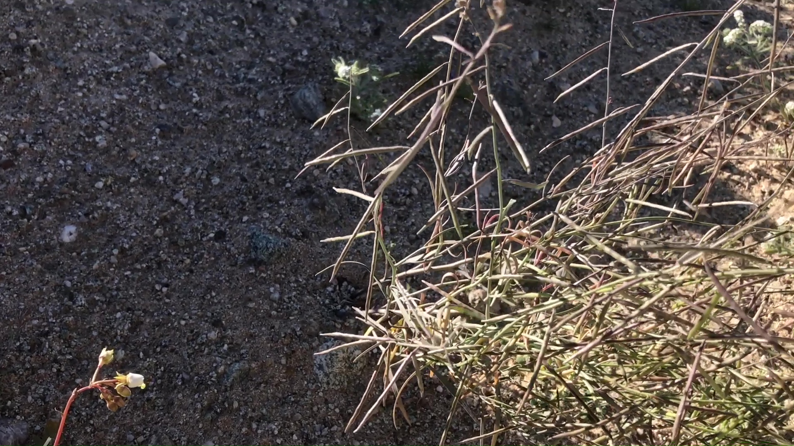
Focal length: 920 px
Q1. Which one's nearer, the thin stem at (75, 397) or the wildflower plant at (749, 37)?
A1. the thin stem

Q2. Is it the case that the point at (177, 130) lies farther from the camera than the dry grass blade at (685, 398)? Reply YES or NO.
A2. YES

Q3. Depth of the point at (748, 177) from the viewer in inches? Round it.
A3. 35 in

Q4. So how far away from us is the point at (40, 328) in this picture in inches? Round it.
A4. 27 in

